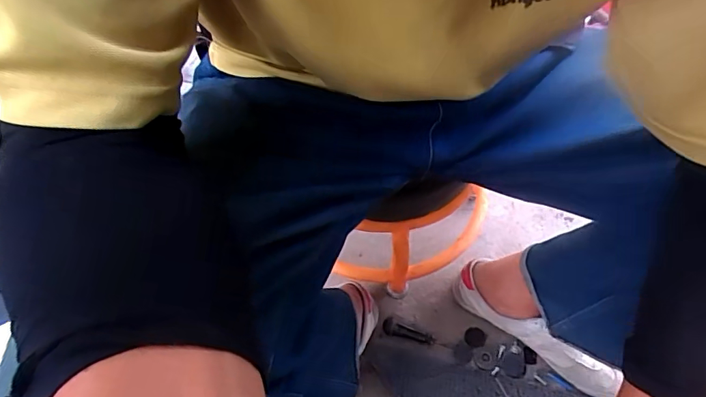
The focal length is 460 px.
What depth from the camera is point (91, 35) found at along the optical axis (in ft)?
0.69

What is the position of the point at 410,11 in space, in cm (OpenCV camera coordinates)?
(3.2, -10.4, 25.8)

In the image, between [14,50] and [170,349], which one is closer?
[170,349]

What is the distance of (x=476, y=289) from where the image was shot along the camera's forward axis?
657 mm

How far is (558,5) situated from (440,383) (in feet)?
1.69

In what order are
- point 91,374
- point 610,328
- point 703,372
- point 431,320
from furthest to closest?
point 431,320 > point 610,328 > point 703,372 > point 91,374

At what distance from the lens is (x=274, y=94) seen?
441 mm

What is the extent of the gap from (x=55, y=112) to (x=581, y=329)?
1.818ft

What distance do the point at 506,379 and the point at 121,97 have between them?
603 mm

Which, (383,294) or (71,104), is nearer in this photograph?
(71,104)

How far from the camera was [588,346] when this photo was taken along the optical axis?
534 millimetres

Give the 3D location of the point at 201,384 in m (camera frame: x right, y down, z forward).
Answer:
(-0.047, 0.057, 0.143)

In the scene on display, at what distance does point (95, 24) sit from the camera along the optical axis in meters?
0.21

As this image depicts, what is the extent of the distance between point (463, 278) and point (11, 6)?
23.66 inches

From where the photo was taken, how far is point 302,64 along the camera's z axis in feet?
1.18

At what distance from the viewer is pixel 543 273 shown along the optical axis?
57.6cm

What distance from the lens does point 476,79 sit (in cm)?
35.2

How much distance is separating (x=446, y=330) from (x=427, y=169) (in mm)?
335

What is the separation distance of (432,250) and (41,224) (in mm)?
597

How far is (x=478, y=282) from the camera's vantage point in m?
0.66

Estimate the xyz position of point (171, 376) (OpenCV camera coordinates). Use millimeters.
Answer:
(-55, 54, 141)

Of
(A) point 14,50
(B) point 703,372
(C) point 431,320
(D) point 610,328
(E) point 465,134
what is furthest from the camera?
(C) point 431,320

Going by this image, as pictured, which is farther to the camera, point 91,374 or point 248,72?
point 248,72
